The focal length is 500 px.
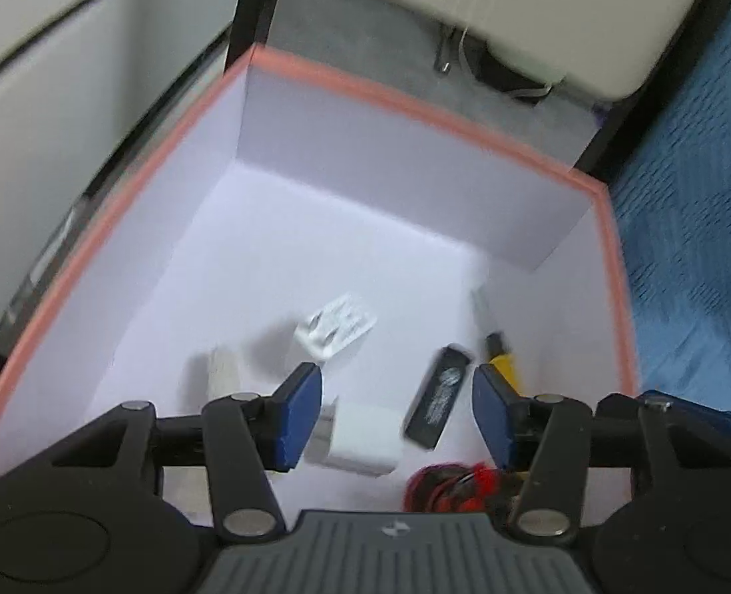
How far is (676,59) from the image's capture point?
0.994ft

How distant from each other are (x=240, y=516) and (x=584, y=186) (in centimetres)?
39.4

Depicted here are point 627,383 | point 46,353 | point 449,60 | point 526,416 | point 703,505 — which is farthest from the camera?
point 449,60

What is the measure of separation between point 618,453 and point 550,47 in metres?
0.342

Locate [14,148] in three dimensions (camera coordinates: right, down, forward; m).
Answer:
(-0.296, -0.116, 0.329)

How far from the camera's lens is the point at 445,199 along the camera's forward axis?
0.429 metres

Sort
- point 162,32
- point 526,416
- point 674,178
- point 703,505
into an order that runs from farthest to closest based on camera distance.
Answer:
point 162,32 > point 674,178 > point 526,416 > point 703,505

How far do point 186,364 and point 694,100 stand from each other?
0.438m

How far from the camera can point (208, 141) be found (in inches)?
13.84

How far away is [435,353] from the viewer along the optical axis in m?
0.399

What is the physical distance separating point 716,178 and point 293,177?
39.5 cm

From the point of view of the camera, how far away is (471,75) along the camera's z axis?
158.3 cm

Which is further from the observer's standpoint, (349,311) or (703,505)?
(349,311)

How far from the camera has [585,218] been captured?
0.395 metres

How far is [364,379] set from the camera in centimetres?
37.1

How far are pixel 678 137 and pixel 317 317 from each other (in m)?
0.323

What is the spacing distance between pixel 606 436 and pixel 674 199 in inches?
15.87

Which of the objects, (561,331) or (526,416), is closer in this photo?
(526,416)

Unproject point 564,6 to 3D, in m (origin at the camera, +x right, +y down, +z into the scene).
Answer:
(0.144, -0.213, 0.304)

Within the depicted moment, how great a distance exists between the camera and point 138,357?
12.94 inches

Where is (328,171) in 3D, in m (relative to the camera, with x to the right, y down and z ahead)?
(-0.033, -0.110, 0.433)

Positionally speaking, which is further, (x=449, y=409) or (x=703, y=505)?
(x=449, y=409)

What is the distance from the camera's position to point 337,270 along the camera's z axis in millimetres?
415
